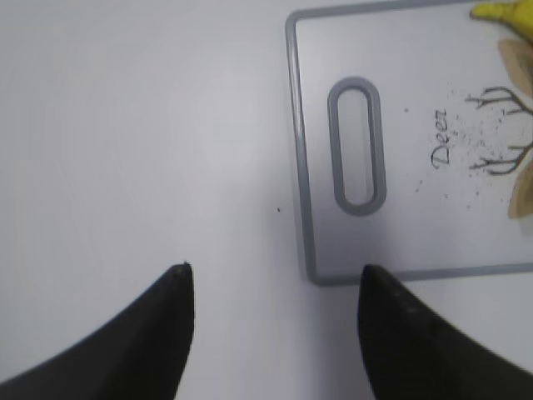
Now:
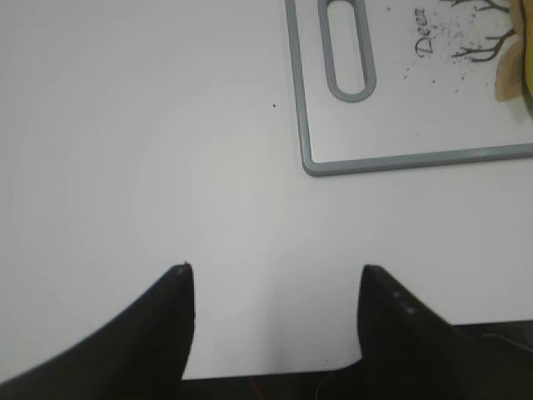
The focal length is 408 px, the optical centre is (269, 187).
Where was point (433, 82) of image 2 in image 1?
[445, 197]
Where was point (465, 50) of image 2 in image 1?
[484, 161]
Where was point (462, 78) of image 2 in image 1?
[477, 193]
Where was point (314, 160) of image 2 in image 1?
[320, 274]
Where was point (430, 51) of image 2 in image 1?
[447, 161]
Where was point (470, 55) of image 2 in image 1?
[489, 167]
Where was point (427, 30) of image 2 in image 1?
[446, 137]
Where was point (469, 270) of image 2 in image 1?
hidden
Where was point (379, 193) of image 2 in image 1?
hidden
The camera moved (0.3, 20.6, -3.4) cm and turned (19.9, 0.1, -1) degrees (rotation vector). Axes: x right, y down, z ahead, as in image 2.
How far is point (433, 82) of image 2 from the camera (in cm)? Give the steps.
In image 1: (445, 197)
Lens distortion: small
Without the rotation = (445, 197) rotated by (-19.9, -0.1, 1) degrees = (456, 349)
Shift in y = 349 − 82 = 267 px
Pixels from centre = 349 − 187 = 162 px
Depth = (focal length × move down − pixels from centre × move ahead) ÷ shift = (408 × 20.6 − 162 × (-3.4)) ÷ 267 = (8404.8 − (-550.8)) ÷ 267 = 8955.6 ÷ 267 = 33.5 cm
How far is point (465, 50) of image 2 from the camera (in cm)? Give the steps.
In image 1: (484, 161)
Lens distortion: small
Without the rotation = (484, 161) rotated by (-19.9, -0.1, 1) degrees = (491, 310)
Shift in y = 310 − 50 = 260 px
Pixels from centre = 310 − 187 = 123 px
Depth = (focal length × move down − pixels from centre × move ahead) ÷ shift = (408 × 20.6 − 123 × (-3.4)) ÷ 260 = (8404.8 − (-418.2)) ÷ 260 = 8823 ÷ 260 = 33.9 cm
